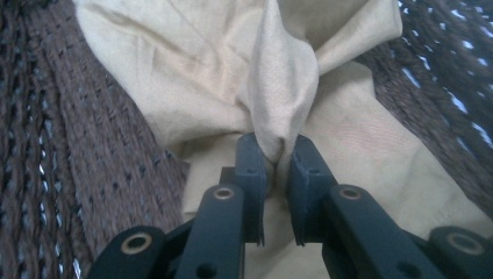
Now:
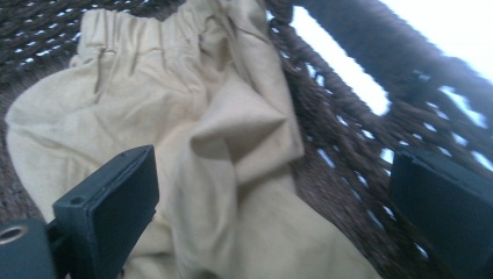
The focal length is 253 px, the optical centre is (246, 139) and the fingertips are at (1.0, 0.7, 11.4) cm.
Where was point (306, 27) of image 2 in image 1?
out of view
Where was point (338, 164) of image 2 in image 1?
[428, 84]
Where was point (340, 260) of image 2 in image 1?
[419, 174]
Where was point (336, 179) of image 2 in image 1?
[423, 100]
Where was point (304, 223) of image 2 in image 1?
[385, 132]
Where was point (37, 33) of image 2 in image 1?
out of view
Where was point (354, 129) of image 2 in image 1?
[477, 23]
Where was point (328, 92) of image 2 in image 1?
out of view
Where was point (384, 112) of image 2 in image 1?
out of view
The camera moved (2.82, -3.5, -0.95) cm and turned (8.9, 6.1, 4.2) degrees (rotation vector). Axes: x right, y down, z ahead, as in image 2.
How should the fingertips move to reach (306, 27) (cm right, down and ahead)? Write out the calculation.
Same point in image 1: out of view, so can't triangulate
Estimated depth: about 14.4 cm
Right of the camera = (x - centre x) * depth / focal length = (306 - 246) * 14.4 / 253 = 3.4 cm
Down from the camera = (y - centre y) * depth / focal length = (27 - 139) * 14.4 / 253 = -6.4 cm
Offset = (right, down, depth) - fingertips = (3.4, -6.4, 14.4) - (1.0, 0.7, 11.4) = (2.4, -7.1, 3.0) cm
Between the fingers? no
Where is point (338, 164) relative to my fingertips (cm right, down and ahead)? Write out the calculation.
Same point in image 1: (428, 84)
Lens distortion: small
Without the rotation = (428, 84) rotated by (-8.9, -6.1, -4.2) degrees = (384, 115)
Parallax in y = 115 - 164 = -49 px
Pixels from centre = 115 - 139 = -24 px
Depth = (focal length * move down - pixels from centre * move ahead) / parallax = (253 * (-3.5) - (-24) * (-0.95)) / (-49) = (-885.5 - 22.8) / (-49) = -908.3 / (-49) = 18.5 cm
Right of the camera = (x - centre x) * depth / focal length = (338 - 246) * 18.5 / 253 = 6.7 cm
Down from the camera = (y - centre y) * depth / focal length = (164 - 139) * 18.5 / 253 = 1.8 cm
Offset = (right, down, depth) - fingertips = (6.7, 1.8, 18.5) - (1.0, 0.7, 11.4) = (5.7, 1.1, 7.1) cm
Between the fingers? no
